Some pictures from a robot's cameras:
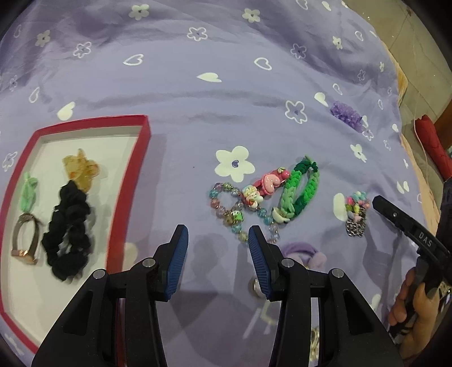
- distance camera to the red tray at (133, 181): 14.5 centimetres.
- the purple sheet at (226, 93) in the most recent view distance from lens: 22.0 centimetres.
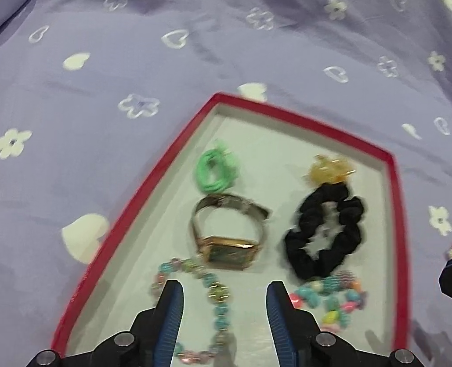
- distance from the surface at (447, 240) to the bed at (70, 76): 50.1 centimetres.
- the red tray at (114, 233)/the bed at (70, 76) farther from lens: The bed.
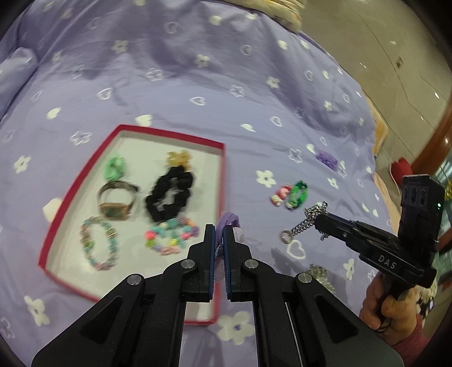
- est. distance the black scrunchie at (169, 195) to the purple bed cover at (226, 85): 38.9 centimetres.
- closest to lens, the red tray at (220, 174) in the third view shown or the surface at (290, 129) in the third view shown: The red tray at (220, 174) in the third view shown.
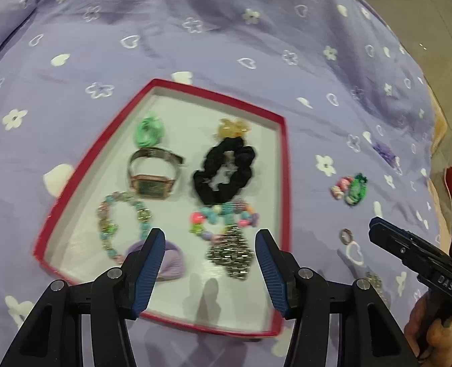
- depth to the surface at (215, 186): 22.0 centimetres.
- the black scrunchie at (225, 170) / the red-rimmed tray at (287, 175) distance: 7.3 centimetres.
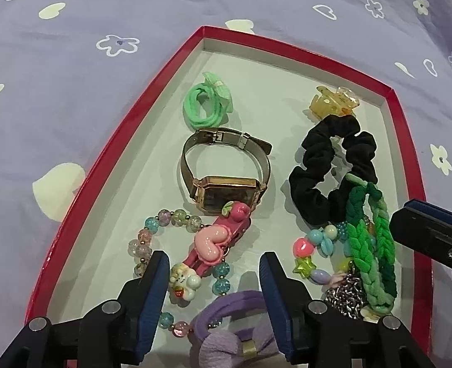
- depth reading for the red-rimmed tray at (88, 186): 12.4 centimetres.
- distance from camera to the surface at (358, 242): 13.0 centimetres.
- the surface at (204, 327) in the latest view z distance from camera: 10.4 centimetres.
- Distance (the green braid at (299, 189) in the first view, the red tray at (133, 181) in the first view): 17.0 centimetres.
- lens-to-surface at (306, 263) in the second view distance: 17.9 centimetres.
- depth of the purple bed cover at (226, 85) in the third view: 45.5 centimetres.
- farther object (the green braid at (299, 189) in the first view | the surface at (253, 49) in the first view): The surface at (253, 49) in the first view.
